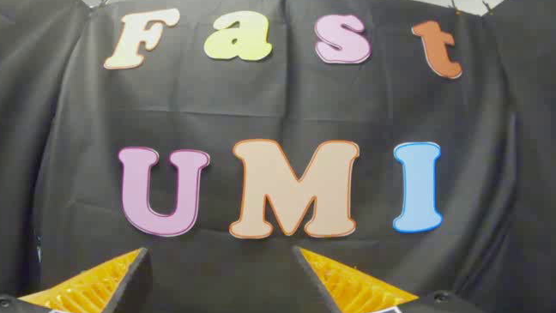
- What distance is the spot at pixel (98, 59) from the camera at?
a: 89 centimeters b: 127 centimeters
- a
- How much distance lies between the spot at pixel (98, 59) and the spot at pixel (220, 188), point to point?
a: 78 centimeters b: 36 centimeters
- a
- i need the depth for the spot at pixel (76, 200)
a: 118 centimeters b: 76 centimeters c: 49 centimeters
- b
